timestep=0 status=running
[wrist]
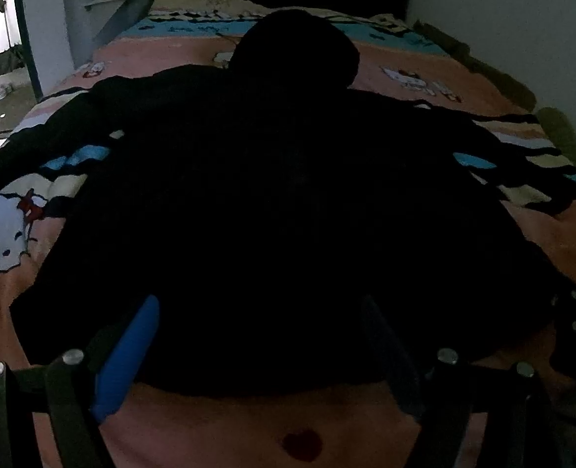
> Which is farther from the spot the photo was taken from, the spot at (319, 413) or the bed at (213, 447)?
spot at (319, 413)
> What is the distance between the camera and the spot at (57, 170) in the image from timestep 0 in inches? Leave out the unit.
13.0
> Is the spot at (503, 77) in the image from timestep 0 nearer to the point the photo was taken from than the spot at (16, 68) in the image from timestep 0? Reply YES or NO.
YES
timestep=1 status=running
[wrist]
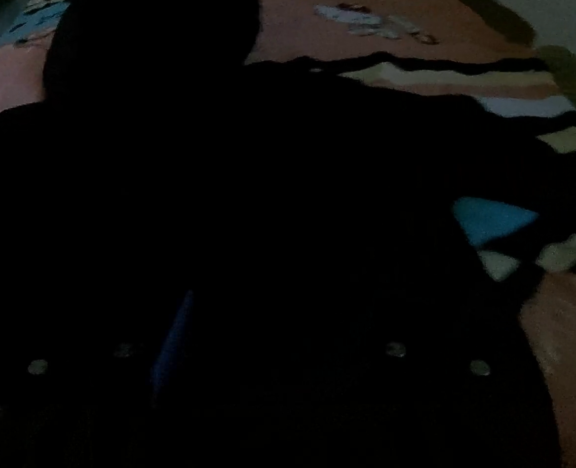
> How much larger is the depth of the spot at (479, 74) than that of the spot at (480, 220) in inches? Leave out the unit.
8.1
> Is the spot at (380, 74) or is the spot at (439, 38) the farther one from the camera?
spot at (439, 38)
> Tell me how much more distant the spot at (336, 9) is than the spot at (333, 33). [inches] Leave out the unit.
2.9
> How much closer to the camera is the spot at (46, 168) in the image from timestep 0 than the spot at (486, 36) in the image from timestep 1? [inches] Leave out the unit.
6.8
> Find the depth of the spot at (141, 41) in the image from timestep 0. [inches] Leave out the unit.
33.7
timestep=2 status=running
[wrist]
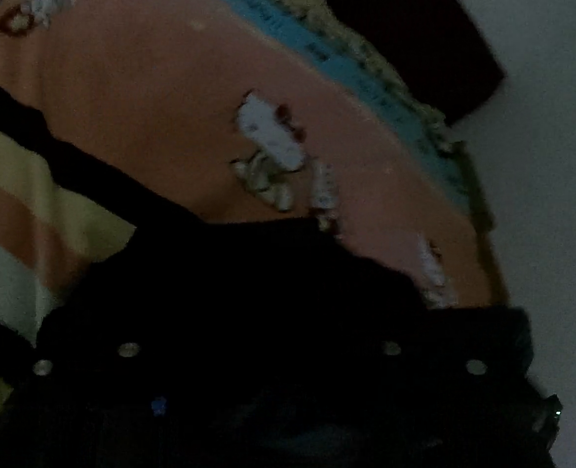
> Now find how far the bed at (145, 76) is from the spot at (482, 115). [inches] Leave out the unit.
65.3
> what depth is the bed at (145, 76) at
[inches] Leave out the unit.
13.0
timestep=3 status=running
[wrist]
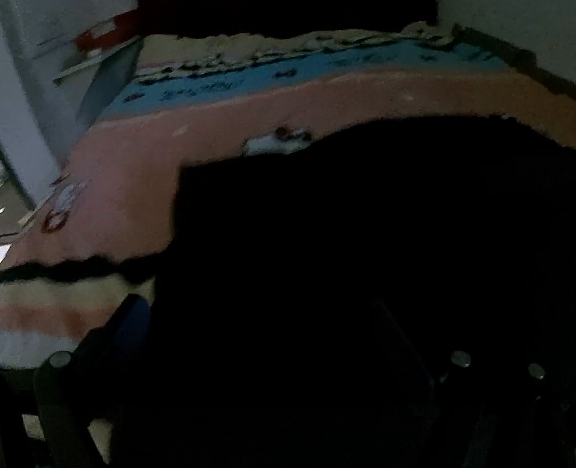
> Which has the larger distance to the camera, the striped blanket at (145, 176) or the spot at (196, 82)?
spot at (196, 82)
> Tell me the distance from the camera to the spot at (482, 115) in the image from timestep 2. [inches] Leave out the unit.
51.9
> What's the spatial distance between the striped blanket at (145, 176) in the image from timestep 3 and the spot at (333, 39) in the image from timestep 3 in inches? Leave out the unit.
40.3
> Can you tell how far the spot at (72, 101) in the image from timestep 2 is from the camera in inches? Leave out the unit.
9.6
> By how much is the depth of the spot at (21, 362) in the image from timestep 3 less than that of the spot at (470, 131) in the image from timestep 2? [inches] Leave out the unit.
44.5
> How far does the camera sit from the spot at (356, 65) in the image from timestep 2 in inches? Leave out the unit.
36.8
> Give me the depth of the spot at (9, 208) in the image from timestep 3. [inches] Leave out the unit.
53.9
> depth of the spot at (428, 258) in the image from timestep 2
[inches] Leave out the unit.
29.9
